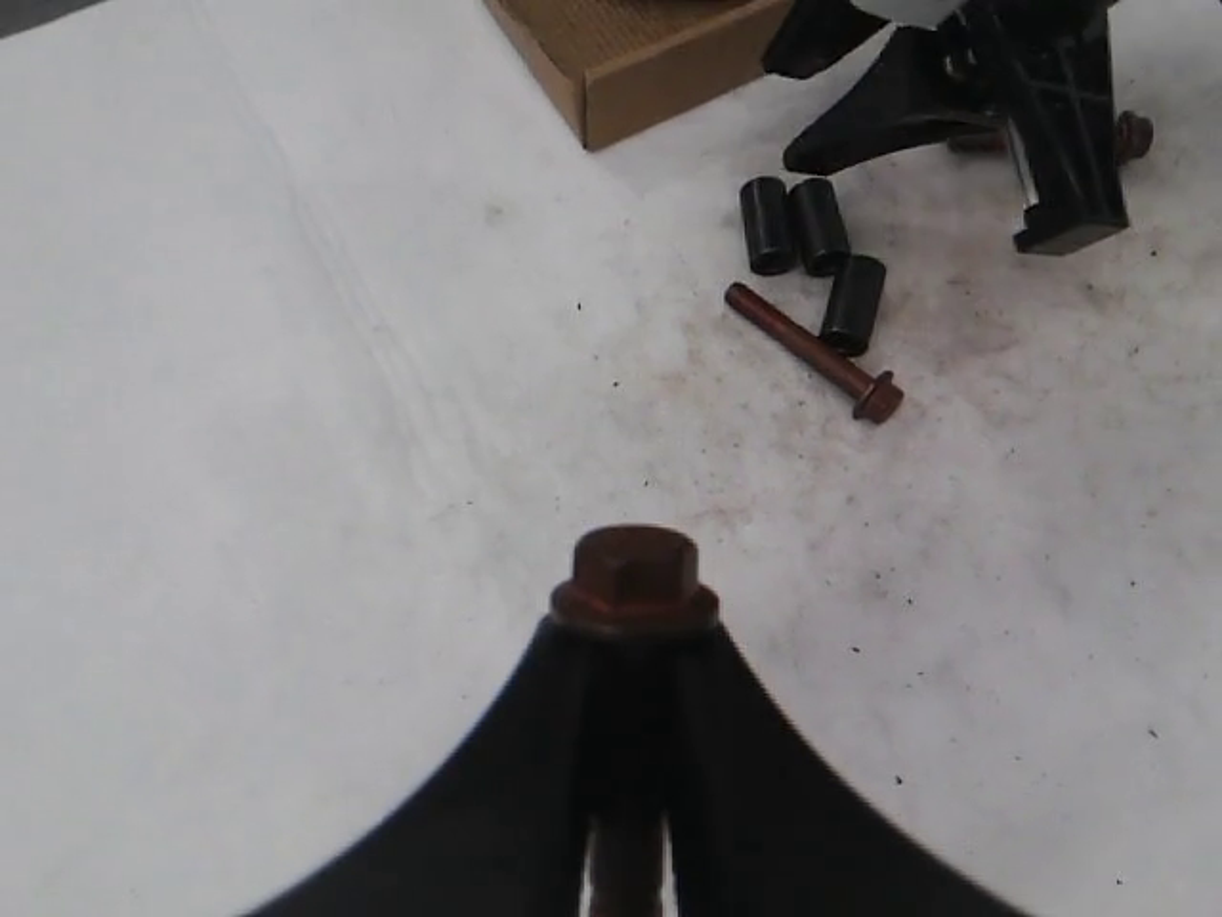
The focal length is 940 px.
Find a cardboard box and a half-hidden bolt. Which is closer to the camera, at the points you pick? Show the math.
Cardboard box: at (621, 65), depth ~ 35.1 cm
Half-hidden bolt: at (875, 396), depth ~ 31.7 cm
Comparison: 31.7 < 35.1
Closer: half-hidden bolt
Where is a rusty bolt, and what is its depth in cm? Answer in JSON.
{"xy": [634, 583], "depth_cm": 10.3}
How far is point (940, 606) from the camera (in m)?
0.30
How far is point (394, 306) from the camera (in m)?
0.35
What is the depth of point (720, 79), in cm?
38.7
